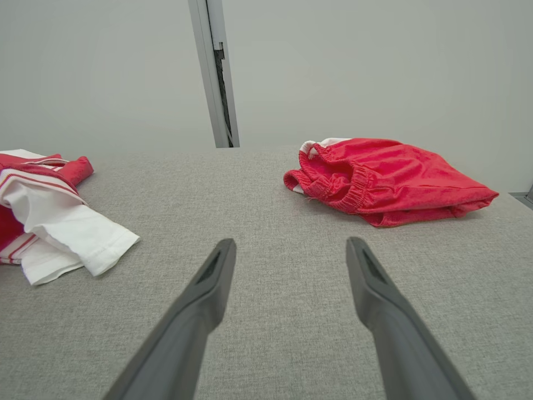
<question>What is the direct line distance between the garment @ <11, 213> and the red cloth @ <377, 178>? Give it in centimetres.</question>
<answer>roughly 32.6 centimetres</answer>
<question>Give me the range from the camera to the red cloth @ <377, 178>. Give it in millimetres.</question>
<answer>About 252 millimetres.</answer>
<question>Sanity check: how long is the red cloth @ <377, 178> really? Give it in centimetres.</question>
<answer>My estimate is 18.3 centimetres.</answer>
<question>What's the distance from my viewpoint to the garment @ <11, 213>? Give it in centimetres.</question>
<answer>Around 22.7 centimetres.</answer>
